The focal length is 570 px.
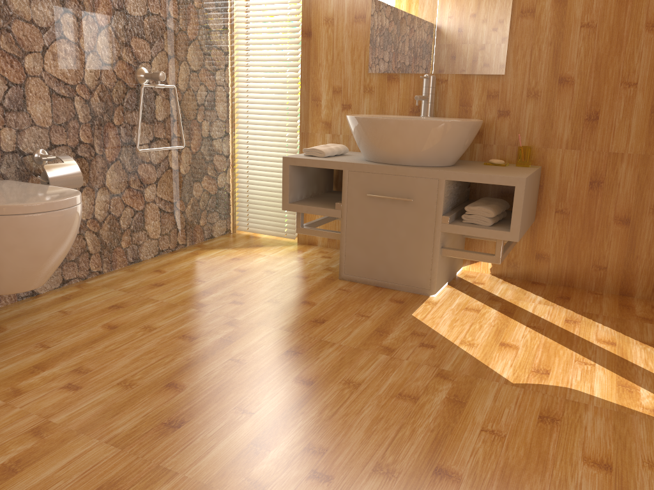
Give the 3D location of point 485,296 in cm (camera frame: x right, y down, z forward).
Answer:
(72, 24, 258)

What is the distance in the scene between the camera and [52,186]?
206cm

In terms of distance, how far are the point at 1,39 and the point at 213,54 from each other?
125cm

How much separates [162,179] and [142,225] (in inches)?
10.5

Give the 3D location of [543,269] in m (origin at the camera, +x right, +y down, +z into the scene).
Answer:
(1.07, 0.12, 2.79)

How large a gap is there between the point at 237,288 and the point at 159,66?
119 centimetres

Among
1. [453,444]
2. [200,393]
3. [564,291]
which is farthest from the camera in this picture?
[564,291]

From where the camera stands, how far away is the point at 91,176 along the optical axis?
2.54 metres

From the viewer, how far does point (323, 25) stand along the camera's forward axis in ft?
9.97

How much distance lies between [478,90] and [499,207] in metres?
0.64

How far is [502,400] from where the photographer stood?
1685 millimetres

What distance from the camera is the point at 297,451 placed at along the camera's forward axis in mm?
1416

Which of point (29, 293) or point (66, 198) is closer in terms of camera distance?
point (66, 198)

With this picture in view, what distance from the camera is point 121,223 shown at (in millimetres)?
2735

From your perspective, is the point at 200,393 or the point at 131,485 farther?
the point at 200,393

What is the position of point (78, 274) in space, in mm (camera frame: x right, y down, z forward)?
(-1121, 134, 2552)

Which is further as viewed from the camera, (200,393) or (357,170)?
(357,170)

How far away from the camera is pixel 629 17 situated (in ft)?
7.90

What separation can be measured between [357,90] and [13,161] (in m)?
1.69

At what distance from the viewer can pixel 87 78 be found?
8.02ft

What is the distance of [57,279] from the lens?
246cm

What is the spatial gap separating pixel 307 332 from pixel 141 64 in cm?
156

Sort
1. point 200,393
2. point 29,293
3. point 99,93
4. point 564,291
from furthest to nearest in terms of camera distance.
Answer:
point 564,291 > point 99,93 > point 29,293 > point 200,393
